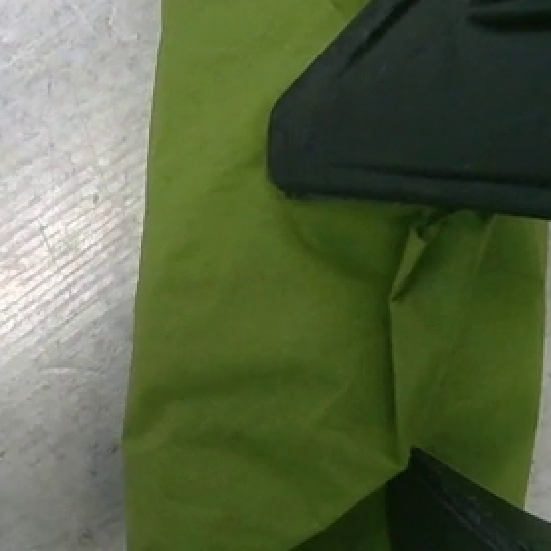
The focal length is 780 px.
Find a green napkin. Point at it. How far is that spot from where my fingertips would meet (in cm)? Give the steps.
Where the fingertips would meet: at (181, 463), depth ~ 14.9 cm
Green napkin: at (320, 339), depth ~ 12.8 cm
Forward = object depth - fingertip depth = 12.8 - 14.9 = -2.1 cm
Right of the fingertips ~ 2.3 cm
Down from the fingertips ~ -2.3 cm
Total distance = sqrt(forward**2 + right**2 + down**2) = sqrt((-2.1)**2 + 2.3**2 + (-2.3)**2) = 3.9 cm
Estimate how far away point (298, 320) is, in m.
0.128
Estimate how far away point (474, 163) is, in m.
0.098
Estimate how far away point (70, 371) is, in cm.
16.4
